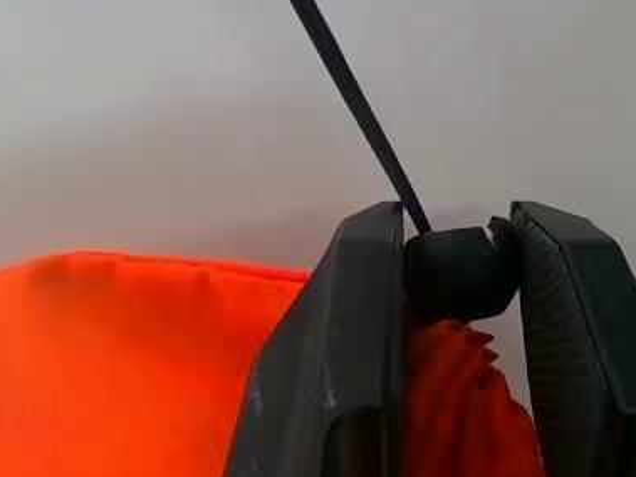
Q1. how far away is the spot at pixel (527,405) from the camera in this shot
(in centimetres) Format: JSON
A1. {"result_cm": 9.5}

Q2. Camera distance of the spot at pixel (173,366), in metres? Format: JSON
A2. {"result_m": 0.095}

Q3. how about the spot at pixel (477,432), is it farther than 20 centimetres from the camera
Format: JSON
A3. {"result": false}

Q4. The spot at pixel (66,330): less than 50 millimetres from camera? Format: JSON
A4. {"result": false}

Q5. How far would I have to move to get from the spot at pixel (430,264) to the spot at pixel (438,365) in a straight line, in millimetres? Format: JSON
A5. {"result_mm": 14}

